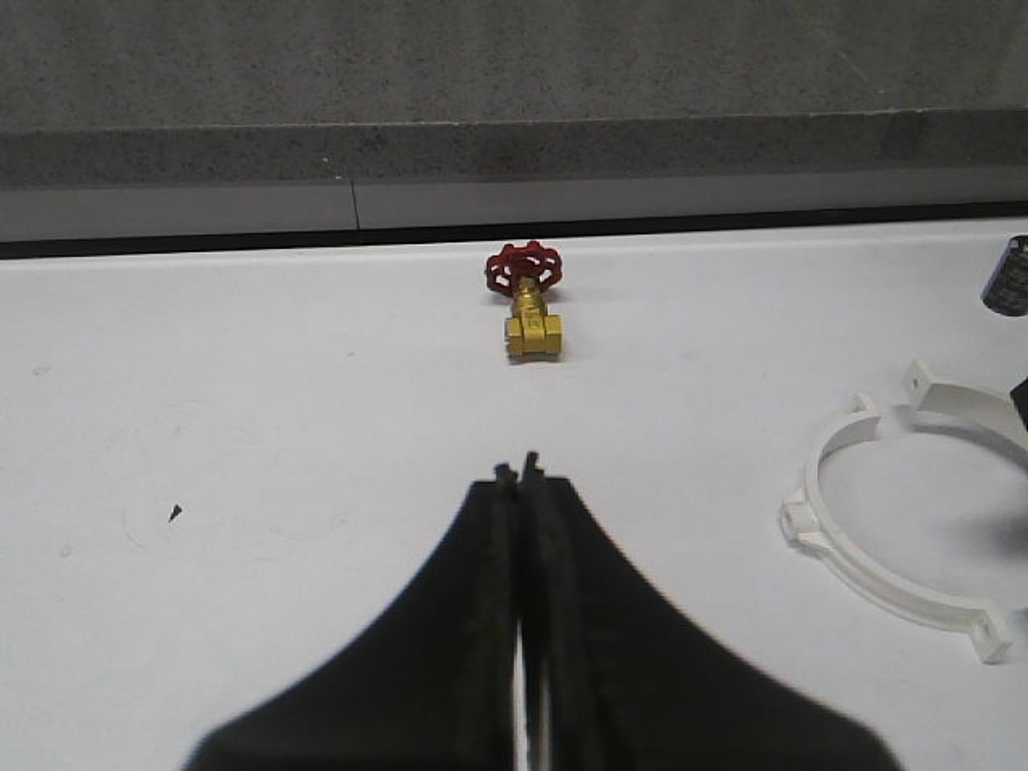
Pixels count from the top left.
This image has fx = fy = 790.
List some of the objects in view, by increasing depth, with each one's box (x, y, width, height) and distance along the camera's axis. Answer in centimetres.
1. white curved plastic part: [779, 361, 249, 302]; 39.3 cm
2. brass valve with red handle: [485, 241, 77, 116]; 51.4 cm

